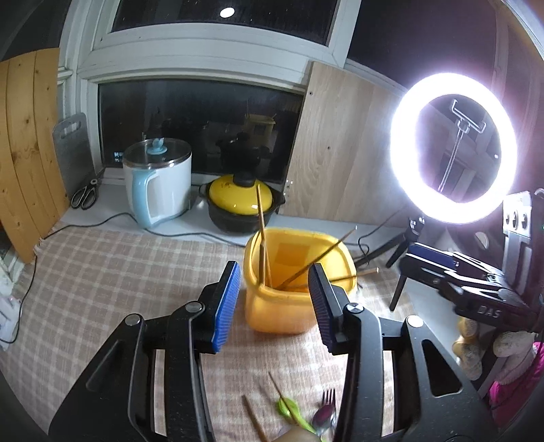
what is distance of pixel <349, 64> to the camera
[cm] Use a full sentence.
Pixel <349, 64> is at a depth of 43.4cm.
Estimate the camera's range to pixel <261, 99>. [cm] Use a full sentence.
Relative to the camera, pixel <261, 99> sits at a depth of 49.8cm.
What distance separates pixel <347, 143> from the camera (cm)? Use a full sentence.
From the lens, pixel <347, 143> is about 48.8cm away.
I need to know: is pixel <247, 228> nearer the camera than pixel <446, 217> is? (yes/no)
No
